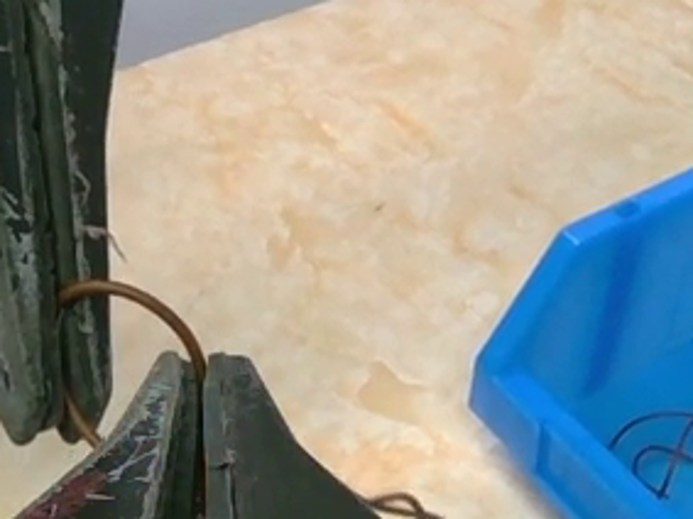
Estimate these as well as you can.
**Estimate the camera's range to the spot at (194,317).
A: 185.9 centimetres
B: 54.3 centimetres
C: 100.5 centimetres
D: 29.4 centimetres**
B

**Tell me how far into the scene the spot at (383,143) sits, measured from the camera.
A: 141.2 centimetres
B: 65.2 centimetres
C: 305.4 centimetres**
B

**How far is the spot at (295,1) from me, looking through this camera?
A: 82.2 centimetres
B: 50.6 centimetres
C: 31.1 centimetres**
A

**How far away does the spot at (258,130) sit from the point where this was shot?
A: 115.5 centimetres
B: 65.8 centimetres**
B

